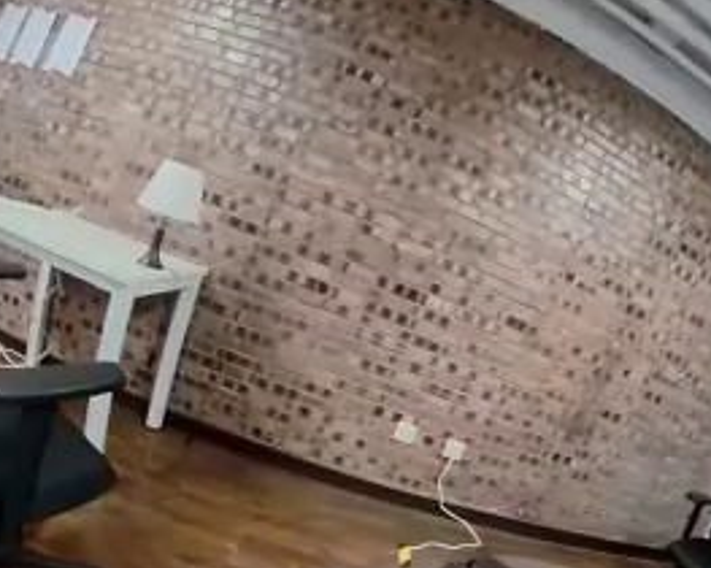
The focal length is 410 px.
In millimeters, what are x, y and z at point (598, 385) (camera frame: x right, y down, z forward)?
(1177, 481, 1701)

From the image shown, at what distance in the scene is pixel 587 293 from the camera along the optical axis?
1687 millimetres

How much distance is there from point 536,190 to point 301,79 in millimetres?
1123

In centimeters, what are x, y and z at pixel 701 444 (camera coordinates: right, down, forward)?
(196.7, 90.0, 166.7)

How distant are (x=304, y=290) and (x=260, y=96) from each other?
2.795 ft

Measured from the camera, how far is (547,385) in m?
1.72

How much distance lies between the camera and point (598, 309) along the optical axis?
1.69 meters

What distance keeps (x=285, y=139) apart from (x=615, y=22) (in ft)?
5.40

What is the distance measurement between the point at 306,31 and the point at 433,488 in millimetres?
2171

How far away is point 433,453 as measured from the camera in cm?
177.1

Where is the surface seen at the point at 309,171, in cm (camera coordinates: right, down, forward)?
(-20.0, -47.0, 175.2)

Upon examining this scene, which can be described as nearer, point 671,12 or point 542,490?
point 671,12

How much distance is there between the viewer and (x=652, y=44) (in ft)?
5.10

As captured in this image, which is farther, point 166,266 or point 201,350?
point 201,350

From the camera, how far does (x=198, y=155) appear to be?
70.16 inches

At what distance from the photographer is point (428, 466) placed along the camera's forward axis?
177.4cm

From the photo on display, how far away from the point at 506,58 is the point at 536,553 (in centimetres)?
241.4

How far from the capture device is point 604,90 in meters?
1.64

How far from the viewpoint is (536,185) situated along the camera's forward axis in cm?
168.3

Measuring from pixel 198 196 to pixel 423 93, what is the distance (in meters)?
0.99
